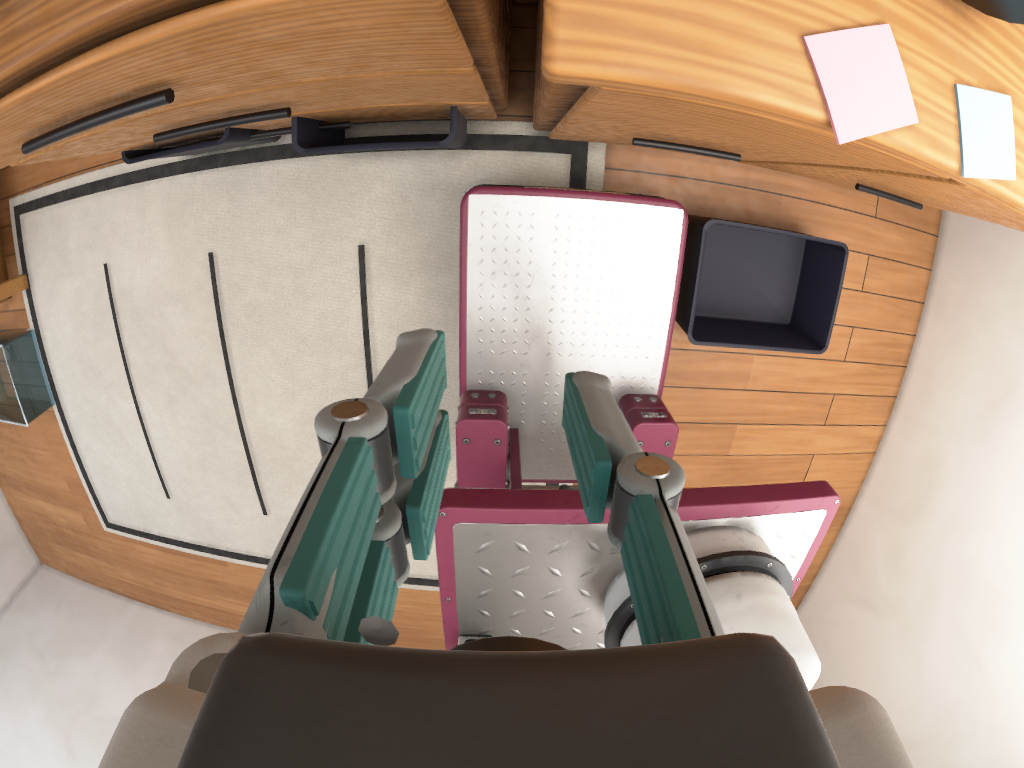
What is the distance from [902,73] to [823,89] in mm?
85

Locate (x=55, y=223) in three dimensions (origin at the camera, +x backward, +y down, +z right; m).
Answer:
(-1.218, -0.625, -1.777)

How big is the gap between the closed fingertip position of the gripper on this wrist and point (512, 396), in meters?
1.11

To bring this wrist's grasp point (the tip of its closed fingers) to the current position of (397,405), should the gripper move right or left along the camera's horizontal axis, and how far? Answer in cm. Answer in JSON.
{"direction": "left", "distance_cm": 2.1}

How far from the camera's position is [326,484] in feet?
0.24

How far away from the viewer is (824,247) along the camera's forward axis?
117.3cm

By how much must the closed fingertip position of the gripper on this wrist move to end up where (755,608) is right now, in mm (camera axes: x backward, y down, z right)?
(-151, 144, 171)

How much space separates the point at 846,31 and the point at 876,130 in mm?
76

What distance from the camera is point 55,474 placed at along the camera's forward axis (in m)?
1.77

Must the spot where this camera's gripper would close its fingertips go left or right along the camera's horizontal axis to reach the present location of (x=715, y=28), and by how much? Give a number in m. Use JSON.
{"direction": "right", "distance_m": 0.131}

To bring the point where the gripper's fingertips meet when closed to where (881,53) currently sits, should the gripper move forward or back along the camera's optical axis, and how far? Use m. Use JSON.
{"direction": "forward", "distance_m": 0.087}

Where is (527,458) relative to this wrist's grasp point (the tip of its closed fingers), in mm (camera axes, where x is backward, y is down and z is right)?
(-1188, 192, 44)

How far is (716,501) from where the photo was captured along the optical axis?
0.35 metres

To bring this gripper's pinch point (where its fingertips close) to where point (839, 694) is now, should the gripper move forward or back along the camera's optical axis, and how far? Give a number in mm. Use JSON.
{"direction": "back", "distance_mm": 98}

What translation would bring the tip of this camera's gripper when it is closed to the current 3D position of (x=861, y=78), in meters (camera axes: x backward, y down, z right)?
(-0.099, -0.228, 0.248)

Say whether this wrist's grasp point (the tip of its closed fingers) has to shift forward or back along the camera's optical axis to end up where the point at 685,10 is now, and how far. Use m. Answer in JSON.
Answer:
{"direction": "forward", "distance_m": 0.096}

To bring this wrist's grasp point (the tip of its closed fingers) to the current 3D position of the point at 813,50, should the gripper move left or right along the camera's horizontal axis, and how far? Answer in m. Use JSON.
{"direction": "right", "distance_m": 0.205}

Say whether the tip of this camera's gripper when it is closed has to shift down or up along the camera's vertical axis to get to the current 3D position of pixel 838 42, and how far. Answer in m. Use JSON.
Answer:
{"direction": "up", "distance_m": 0.248}

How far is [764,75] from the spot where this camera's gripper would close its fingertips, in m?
0.29

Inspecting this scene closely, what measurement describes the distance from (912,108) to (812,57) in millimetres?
100
